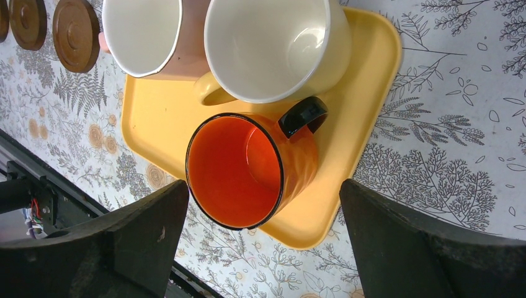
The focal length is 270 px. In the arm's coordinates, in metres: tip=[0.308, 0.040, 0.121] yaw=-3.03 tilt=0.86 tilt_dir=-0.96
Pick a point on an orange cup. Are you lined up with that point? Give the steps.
Orange cup: pixel (252, 152)
Spot straight below the gripper: (291, 171)
Offset right in the image ~ -0.074 m
Offset up in the image ~ -0.001 m
Image right, in the arm's axes = (cos(yaw), sin(yaw)) = (cos(-3.03), sin(-3.03)) = (-0.994, -0.111)
Image up, in the arm's axes = (-sin(yaw), cos(yaw)) = (0.111, -0.994)
Move = offset right * image right + offset up * image up = -0.074 * (-0.994, -0.111) + (-0.001) * (0.111, -0.994) = (0.073, 0.009) m
Target = tip + move = (0.308, 0.040) + (0.073, 0.009) = (0.381, 0.049) m
Length of the move = sqrt(0.073**2 + 0.009**2) = 0.074 m
Lined up (within 0.02 m)? 0.074 >= 0.02, so no
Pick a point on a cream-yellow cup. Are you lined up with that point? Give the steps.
Cream-yellow cup: pixel (278, 41)
Spot straight below the gripper: (291, 171)
Offset right in the image ~ -0.035 m
Offset up in the image ~ 0.100 m
Image right, in the arm's axes = (cos(yaw), sin(yaw)) = (cos(-3.03), sin(-3.03)) = (-0.994, -0.111)
Image up, in the arm's axes = (-sin(yaw), cos(yaw)) = (0.111, -0.994)
Move = offset right * image right + offset up * image up = -0.035 * (-0.994, -0.111) + 0.100 * (0.111, -0.994) = (0.046, -0.096) m
Target = tip + move = (0.308, 0.040) + (0.046, -0.096) = (0.354, -0.056) m
Length of the move = sqrt(0.046**2 + (-0.096)**2) = 0.106 m
Lined up (within 0.02 m)? 0.106 >= 0.02, so no
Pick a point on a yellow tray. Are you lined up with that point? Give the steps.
Yellow tray: pixel (163, 112)
Spot straight below the gripper: (291, 171)
Offset right in the image ~ -0.210 m
Offset up in the image ~ 0.041 m
Image right, in the arm's axes = (cos(yaw), sin(yaw)) = (cos(-3.03), sin(-3.03)) = (-0.994, -0.111)
Image up, in the arm's axes = (-sin(yaw), cos(yaw)) = (0.111, -0.994)
Move = offset right * image right + offset up * image up = -0.210 * (-0.994, -0.111) + 0.041 * (0.111, -0.994) = (0.213, -0.017) m
Target = tip + move = (0.308, 0.040) + (0.213, -0.017) = (0.521, 0.023) m
Length of the move = sqrt(0.213**2 + (-0.017)**2) = 0.214 m
Lined up (within 0.02 m)? 0.214 >= 0.02, so no
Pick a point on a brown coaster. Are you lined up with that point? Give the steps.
Brown coaster: pixel (75, 22)
Spot straight below the gripper: (291, 171)
Offset right in the image ~ -0.378 m
Offset up in the image ~ 0.175 m
Image right, in the arm's axes = (cos(yaw), sin(yaw)) = (cos(-3.03), sin(-3.03)) = (-0.994, -0.111)
Image up, in the arm's axes = (-sin(yaw), cos(yaw)) = (0.111, -0.994)
Move = offset right * image right + offset up * image up = -0.378 * (-0.994, -0.111) + 0.175 * (0.111, -0.994) = (0.395, -0.132) m
Target = tip + move = (0.308, 0.040) + (0.395, -0.132) = (0.703, -0.092) m
Length of the move = sqrt(0.395**2 + (-0.132)**2) = 0.416 m
Lined up (within 0.02 m)? 0.416 >= 0.02, so no
